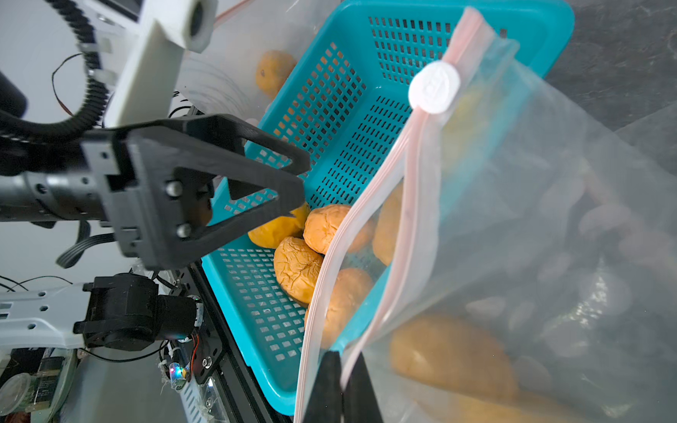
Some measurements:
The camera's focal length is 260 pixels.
Query: Of the point at 252,128 and the white slider at 434,88, which lies nearer to the camera?
Options: the white slider at 434,88 | the point at 252,128
Result: the white slider at 434,88
Query: Is it more than 8 centimetres from the camera to the point at 245,163?
Options: No | Yes
Result: Yes
Query: how far past the point at 110,190 is the point at 343,79, depth-wise
Options: 48.0 centimetres | 23.0 centimetres
Result: 23.0 centimetres
